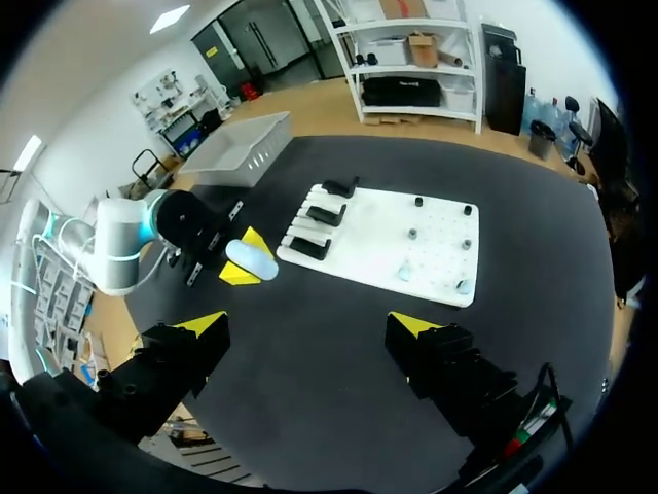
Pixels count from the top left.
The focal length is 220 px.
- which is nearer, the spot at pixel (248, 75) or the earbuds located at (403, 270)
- The earbuds located at (403, 270)
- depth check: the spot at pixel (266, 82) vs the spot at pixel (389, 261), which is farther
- The spot at pixel (266, 82)
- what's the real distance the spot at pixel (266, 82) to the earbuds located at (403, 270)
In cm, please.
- ~478.9 centimetres
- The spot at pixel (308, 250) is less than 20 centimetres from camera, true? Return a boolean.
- False
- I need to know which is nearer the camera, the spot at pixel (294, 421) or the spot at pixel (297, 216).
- The spot at pixel (294, 421)
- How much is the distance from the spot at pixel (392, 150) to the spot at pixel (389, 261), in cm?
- ~25.5 centimetres
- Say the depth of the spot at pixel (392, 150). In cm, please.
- ~40.3 centimetres
